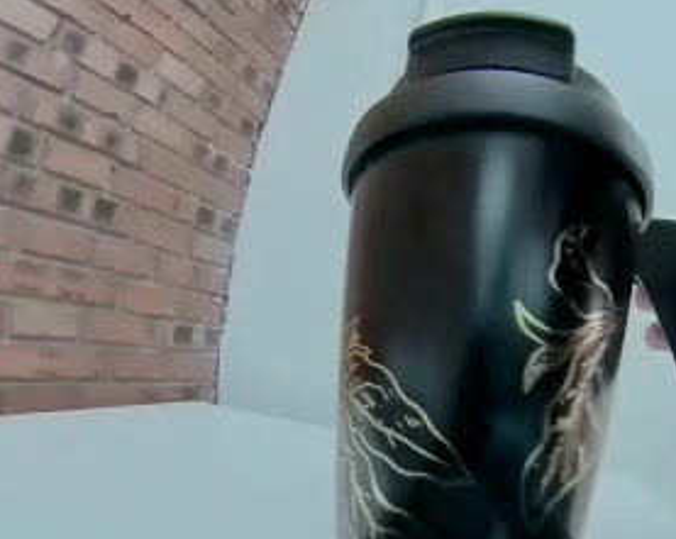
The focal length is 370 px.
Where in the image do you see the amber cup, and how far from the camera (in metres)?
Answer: No amber cup in view, so I can't say.
